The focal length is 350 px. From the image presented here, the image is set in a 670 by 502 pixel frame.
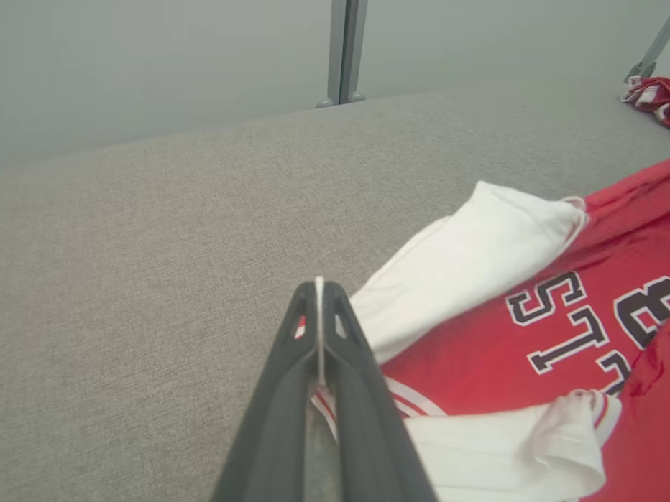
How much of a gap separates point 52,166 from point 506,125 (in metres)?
0.459

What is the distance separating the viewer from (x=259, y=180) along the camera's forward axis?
0.298 metres

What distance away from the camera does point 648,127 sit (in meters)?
0.421

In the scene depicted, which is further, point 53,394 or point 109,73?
point 109,73

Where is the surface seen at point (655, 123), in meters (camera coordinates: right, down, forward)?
(0.393, -0.157, 0.432)

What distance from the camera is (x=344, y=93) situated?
2.387 feet

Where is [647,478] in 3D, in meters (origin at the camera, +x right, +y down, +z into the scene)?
(0.154, 0.112, 0.164)

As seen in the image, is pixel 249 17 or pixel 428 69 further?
pixel 428 69

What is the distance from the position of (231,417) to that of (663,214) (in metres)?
0.326

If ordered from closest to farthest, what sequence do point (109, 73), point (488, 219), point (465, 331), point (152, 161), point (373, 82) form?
point (488, 219) < point (465, 331) < point (152, 161) < point (109, 73) < point (373, 82)

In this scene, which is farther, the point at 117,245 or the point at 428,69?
the point at 428,69

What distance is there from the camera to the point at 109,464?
0.154 metres

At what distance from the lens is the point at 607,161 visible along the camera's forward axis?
0.351 metres

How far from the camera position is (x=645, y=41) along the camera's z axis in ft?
3.136

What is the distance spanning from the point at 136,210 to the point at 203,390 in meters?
0.164

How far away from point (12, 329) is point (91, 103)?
468mm

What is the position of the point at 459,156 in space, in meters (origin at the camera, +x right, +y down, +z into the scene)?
(0.116, -0.089, 0.337)

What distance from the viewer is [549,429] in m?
0.163

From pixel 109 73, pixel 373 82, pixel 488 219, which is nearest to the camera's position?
pixel 488 219

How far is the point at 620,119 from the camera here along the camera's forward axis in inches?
16.87

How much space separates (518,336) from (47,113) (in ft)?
2.196

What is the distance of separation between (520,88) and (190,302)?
1.636 ft

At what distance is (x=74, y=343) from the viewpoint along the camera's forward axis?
19.1 cm
